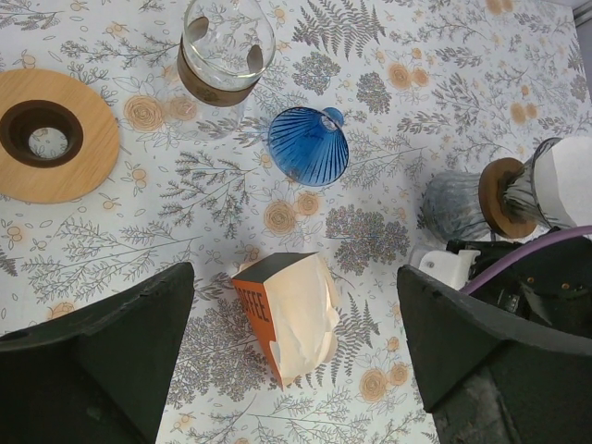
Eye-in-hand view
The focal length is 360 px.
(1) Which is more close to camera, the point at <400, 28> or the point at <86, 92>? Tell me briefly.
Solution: I'd say the point at <86, 92>.
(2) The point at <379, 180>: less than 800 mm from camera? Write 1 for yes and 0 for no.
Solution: 1
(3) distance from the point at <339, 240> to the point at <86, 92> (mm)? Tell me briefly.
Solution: I get 309 mm.
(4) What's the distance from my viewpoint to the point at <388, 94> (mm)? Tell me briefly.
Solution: Close to 513 mm.
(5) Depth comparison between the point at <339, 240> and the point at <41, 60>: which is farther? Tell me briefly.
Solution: The farther one is the point at <339, 240>.
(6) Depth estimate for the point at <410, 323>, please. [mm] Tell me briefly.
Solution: I'd estimate 131 mm.
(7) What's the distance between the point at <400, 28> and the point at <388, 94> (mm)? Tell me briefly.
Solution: About 116 mm apart.
